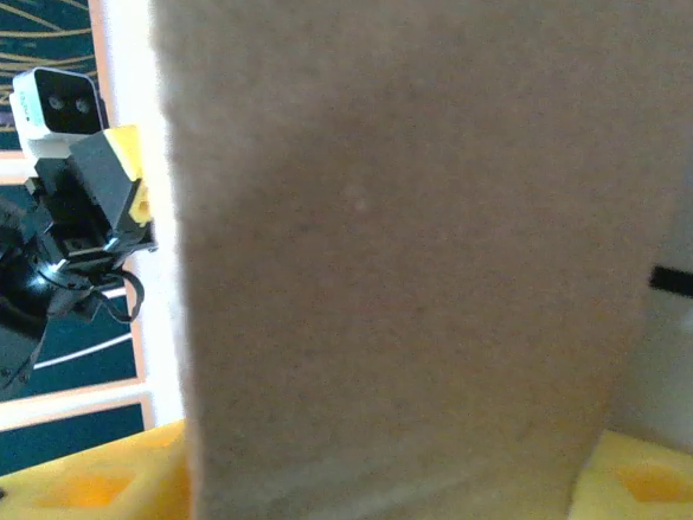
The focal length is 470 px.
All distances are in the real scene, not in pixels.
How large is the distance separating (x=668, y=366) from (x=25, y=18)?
76.1 centimetres

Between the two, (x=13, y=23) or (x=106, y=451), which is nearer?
(x=106, y=451)

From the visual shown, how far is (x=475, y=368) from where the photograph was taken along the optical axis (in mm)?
60

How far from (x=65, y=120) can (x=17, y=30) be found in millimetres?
405

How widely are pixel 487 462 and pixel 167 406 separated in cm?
78.6

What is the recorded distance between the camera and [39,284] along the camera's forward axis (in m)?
0.335

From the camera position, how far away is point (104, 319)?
69.8 cm

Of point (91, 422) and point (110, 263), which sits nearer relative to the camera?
point (110, 263)

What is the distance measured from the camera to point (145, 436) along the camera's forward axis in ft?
0.266

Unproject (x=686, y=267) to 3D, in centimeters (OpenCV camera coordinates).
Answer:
(5.3, 0.1, 7.1)

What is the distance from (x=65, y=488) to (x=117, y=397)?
0.748m

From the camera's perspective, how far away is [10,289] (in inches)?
13.41

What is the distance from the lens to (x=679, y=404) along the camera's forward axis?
7.4 centimetres

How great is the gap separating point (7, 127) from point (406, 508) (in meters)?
0.730

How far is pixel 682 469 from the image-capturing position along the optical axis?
0.215 ft

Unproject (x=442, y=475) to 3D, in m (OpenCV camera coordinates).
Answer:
(0.014, 0.031, 0.065)

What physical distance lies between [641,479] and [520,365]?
0.097 feet

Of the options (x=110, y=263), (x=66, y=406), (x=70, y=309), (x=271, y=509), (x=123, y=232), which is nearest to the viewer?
(x=271, y=509)

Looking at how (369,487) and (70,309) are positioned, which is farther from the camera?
(70,309)

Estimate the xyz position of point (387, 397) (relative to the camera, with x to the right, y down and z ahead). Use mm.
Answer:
(5, 17, 58)

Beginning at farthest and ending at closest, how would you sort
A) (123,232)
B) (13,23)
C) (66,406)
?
(66,406) > (13,23) > (123,232)

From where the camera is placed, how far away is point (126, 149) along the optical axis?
266 mm

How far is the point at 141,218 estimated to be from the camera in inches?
11.22
